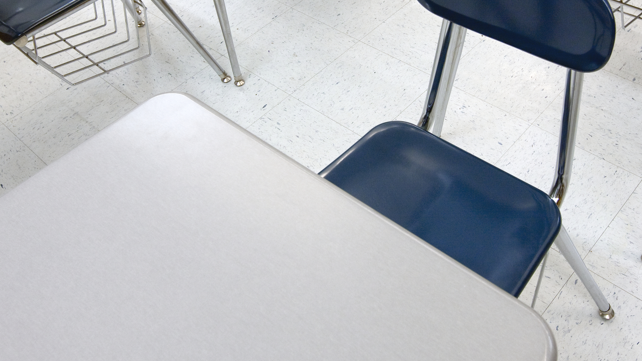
Along the camera's viewing axis, the chair seat pan @ (450, 200) is one hundred thirty-five centimetres out.
Between the point at (492, 139) and the point at (110, 269), the lens is nearest to the point at (110, 269).
From where the picture was taken, the point at (118, 324) is about ninety-four centimetres away.
From the lens, the point at (368, 319) is about ninety-three centimetres away.
In the real scene, the chair seat pan @ (450, 200) and the point at (118, 324) are separated by sixty-one centimetres, point to point.
